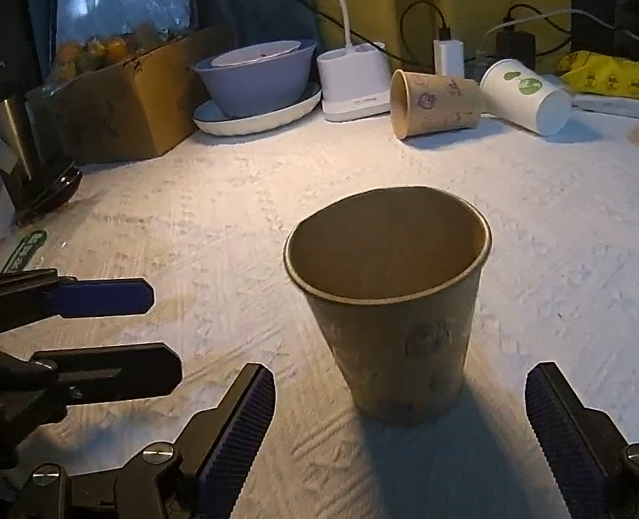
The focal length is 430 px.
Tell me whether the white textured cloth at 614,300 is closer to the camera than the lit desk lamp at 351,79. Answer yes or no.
Yes
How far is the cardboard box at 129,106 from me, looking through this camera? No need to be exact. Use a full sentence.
In camera coordinates, the cardboard box at 129,106 has a depth of 47cm.
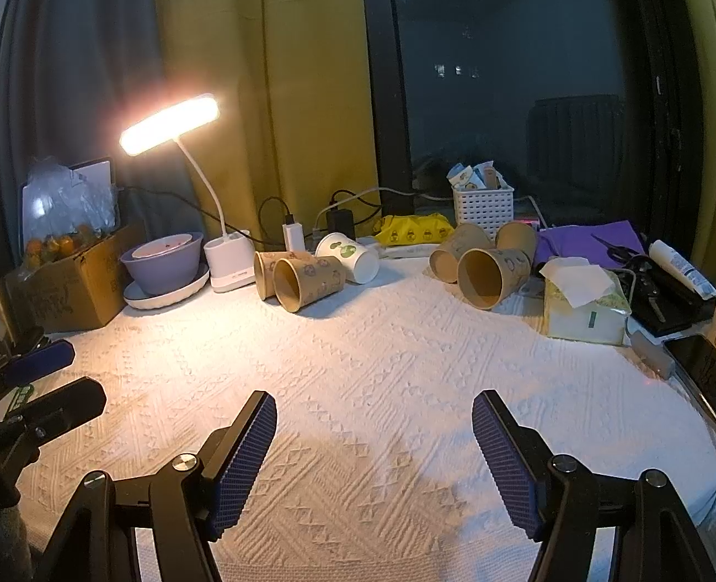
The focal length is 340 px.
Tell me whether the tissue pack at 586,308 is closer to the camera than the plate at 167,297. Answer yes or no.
Yes
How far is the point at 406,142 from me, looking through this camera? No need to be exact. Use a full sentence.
In camera coordinates, the point at 406,142 has a depth of 62cm.
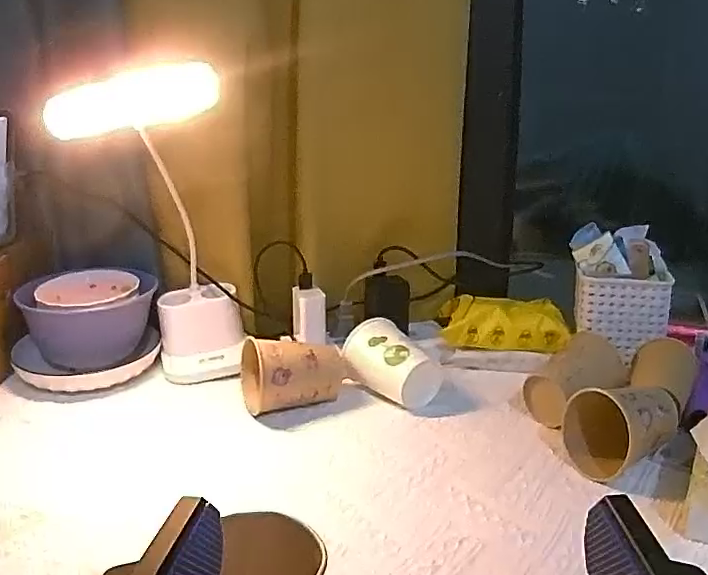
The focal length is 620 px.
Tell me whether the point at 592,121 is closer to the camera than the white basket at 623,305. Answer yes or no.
No
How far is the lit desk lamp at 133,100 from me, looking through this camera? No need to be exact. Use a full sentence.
In camera coordinates, the lit desk lamp at 133,100 has a depth of 49cm.
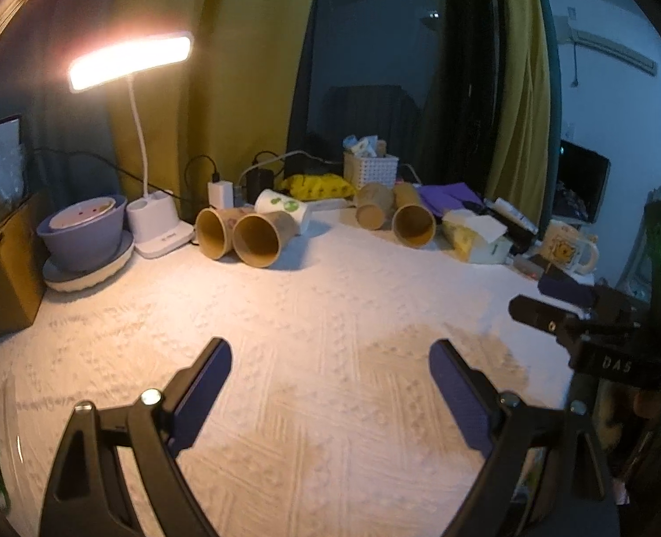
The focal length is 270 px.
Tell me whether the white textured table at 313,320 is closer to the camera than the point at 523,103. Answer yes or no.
Yes
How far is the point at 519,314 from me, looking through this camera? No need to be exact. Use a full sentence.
In camera coordinates, the point at 519,314 has a depth of 15cm.
